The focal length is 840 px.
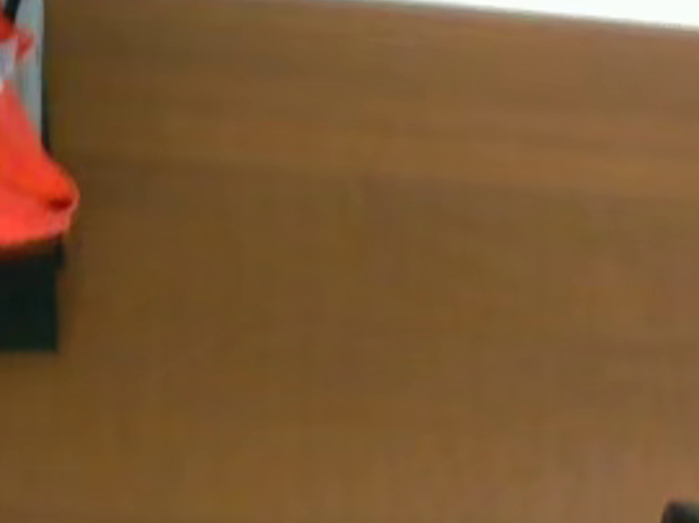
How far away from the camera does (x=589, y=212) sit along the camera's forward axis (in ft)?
1.96

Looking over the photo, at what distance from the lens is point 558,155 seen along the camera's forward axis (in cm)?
61.3

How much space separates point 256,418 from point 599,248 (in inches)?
10.24

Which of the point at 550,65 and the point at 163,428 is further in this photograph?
the point at 550,65

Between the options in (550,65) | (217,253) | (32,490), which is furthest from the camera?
(550,65)

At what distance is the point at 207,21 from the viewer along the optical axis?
0.61 meters

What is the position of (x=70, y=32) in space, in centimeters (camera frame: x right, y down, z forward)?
(-20.3, -16.7, 59.0)

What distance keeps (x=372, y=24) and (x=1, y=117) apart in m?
0.30

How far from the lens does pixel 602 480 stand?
0.53m

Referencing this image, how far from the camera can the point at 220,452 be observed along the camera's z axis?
0.49 meters

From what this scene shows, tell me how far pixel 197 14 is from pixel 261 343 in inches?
10.18

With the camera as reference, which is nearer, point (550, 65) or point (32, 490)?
point (32, 490)

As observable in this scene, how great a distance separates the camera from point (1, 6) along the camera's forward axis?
1.654 feet

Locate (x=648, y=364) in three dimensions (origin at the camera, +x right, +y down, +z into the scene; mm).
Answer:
(189, 66, 560)

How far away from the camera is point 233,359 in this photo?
51.6cm

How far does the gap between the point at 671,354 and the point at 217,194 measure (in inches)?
12.32

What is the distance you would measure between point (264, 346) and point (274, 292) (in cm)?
3.7

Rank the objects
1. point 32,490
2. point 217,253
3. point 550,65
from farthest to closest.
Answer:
point 550,65 → point 217,253 → point 32,490

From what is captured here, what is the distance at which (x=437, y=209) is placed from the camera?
57.9 centimetres

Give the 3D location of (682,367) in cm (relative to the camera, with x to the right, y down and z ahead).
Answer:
(21.1, 6.8, 56.4)

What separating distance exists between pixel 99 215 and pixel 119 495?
18.2 cm

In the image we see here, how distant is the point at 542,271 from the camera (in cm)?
57.4

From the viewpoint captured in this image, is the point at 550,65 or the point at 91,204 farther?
the point at 550,65
